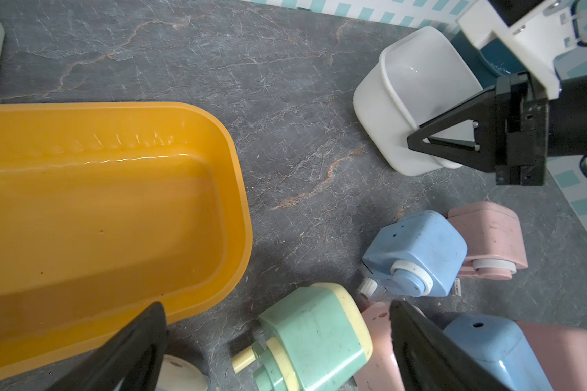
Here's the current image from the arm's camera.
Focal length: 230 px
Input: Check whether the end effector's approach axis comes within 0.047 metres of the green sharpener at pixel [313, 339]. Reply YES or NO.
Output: NO
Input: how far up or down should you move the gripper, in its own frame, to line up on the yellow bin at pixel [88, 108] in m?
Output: up 0.060 metres
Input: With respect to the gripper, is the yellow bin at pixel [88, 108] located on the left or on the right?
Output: left
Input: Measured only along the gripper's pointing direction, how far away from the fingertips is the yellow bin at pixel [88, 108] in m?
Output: 0.127 metres
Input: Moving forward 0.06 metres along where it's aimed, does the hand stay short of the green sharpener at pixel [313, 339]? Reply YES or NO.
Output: NO
